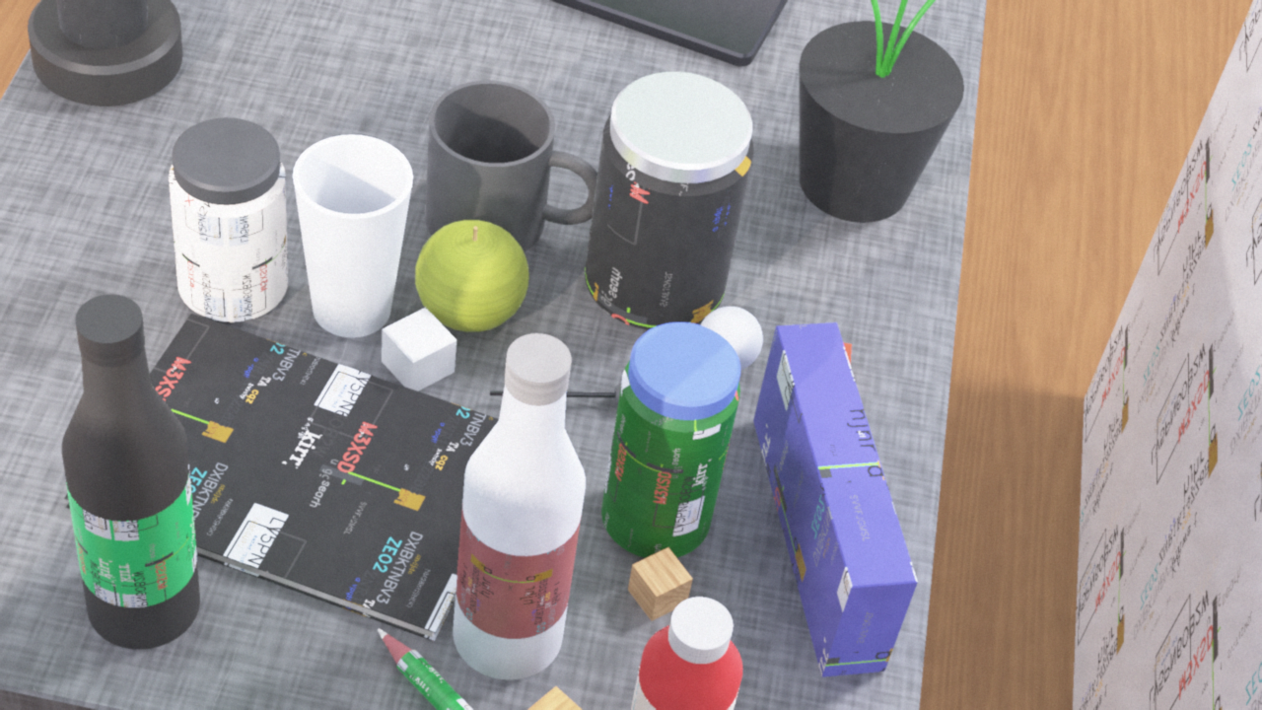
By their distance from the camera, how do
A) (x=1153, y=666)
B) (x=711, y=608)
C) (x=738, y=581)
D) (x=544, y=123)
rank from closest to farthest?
1. (x=711, y=608)
2. (x=738, y=581)
3. (x=544, y=123)
4. (x=1153, y=666)

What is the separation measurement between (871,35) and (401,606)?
0.497 meters

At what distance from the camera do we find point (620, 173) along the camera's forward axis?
3.961ft

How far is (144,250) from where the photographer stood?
1.294 metres

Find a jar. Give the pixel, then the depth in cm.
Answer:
(229, 219), 119.0 cm

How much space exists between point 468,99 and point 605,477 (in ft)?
0.870

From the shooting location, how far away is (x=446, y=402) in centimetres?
122.8

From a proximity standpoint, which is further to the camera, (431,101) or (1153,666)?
(1153,666)

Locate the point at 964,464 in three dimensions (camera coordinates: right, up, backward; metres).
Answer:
(0.343, -0.113, -2.144)

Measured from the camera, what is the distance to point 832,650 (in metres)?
1.122

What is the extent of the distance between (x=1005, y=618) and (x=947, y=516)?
128 mm

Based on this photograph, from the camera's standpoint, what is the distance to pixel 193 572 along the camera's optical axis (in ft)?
3.597

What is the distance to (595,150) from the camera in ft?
4.580

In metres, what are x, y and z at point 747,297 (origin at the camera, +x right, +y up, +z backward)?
(0.074, 0.037, -1.323)

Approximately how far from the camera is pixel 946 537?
81.90 inches

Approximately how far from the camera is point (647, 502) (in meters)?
1.137

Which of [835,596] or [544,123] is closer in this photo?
[835,596]

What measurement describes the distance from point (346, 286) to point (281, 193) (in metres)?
0.066
